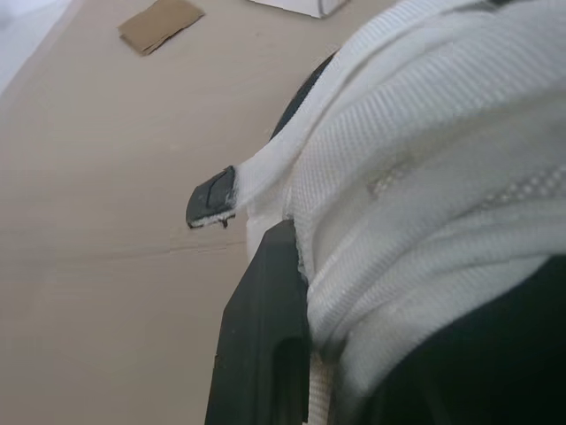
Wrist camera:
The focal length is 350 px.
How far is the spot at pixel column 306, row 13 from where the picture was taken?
27.0 cm

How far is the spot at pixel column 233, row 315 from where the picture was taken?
6.2 cm

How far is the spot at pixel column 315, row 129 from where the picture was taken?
7.0 cm

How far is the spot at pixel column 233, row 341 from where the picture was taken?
5.8 cm

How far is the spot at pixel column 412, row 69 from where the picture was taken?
6.2 cm

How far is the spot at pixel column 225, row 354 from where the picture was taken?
5.7 cm

